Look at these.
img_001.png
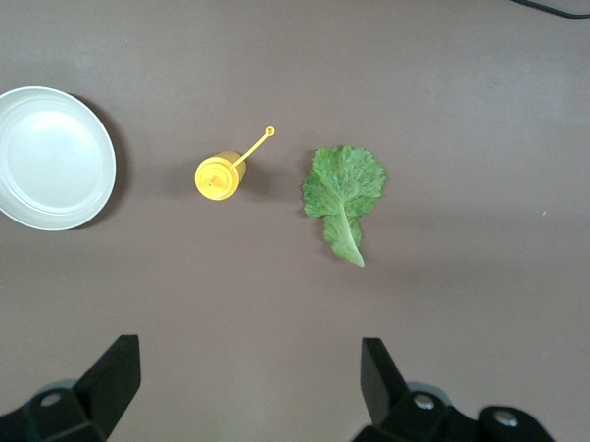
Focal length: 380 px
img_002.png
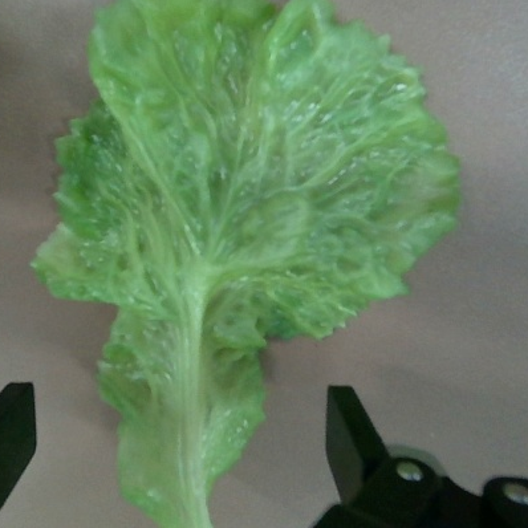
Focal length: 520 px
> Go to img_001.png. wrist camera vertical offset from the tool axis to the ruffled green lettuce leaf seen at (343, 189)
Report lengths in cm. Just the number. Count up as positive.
+4.3
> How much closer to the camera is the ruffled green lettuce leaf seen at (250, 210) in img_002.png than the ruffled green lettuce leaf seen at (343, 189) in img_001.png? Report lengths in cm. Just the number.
39.1
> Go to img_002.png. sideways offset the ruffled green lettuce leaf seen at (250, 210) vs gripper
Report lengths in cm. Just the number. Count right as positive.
+1.9
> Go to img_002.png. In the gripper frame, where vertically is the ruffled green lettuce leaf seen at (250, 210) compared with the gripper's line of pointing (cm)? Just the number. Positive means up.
+6.2
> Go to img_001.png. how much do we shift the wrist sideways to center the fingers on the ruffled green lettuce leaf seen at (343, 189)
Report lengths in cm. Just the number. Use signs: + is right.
+10.5
